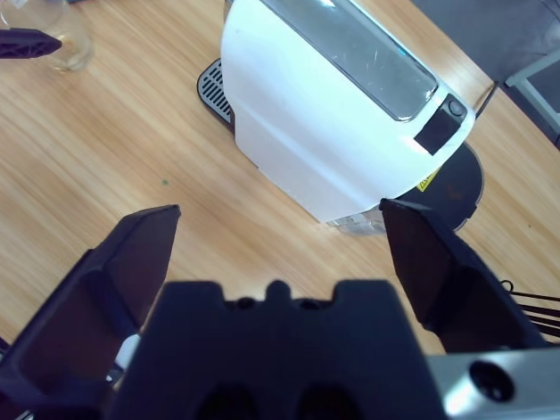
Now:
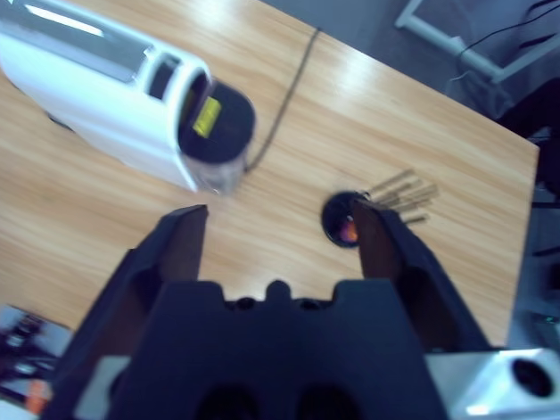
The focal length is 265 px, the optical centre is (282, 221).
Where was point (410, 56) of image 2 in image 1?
hidden
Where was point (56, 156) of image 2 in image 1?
[192, 141]
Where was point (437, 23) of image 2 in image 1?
[546, 94]
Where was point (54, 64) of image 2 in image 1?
[312, 64]
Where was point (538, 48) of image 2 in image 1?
out of view
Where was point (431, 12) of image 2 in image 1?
[542, 82]
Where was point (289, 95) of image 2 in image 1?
hidden
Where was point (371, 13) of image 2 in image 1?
[485, 64]
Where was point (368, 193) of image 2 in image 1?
[504, 285]
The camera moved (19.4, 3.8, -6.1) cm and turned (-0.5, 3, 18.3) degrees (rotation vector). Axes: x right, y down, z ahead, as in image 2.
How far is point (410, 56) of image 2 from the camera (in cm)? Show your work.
Match in image 1: hidden, so can't triangulate
Depth by eye ~ 153.3 cm
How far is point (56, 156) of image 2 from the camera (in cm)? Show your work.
Match in image 1: (192, 141)
Lens distortion: small
With the camera's turn undone = (192, 141) rotated by (0.5, -3, -18.3) degrees = (155, 172)
Parallax in x = 155 - 56 = 99 px
Pixels from centre = 155 - 282 = -127 px
Depth = (focal length * move right - pixels from centre * move ahead) / parallax = (265 * 19.4 - (-127) * (-6.1)) / 99 = (5141 - 774.7) / 99 = 4366.3 / 99 = 44.1 cm
